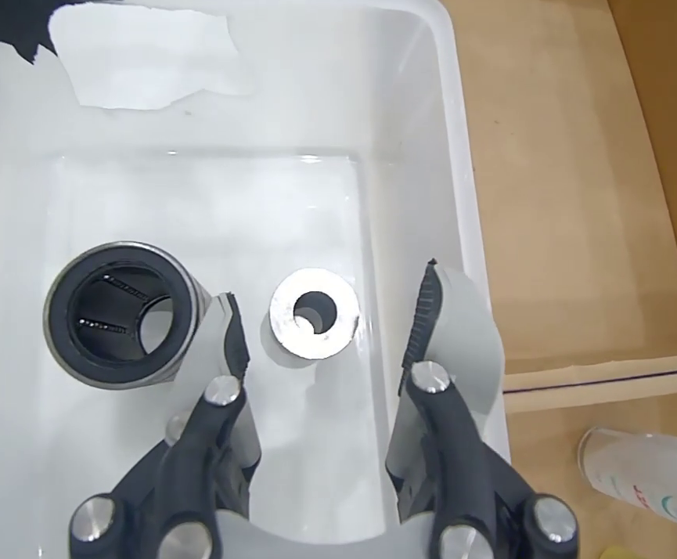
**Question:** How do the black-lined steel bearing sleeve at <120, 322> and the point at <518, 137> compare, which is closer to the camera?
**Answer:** the black-lined steel bearing sleeve at <120, 322>

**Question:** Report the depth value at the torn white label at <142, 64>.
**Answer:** 153mm

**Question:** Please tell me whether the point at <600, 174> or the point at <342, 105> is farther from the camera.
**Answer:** the point at <600, 174>

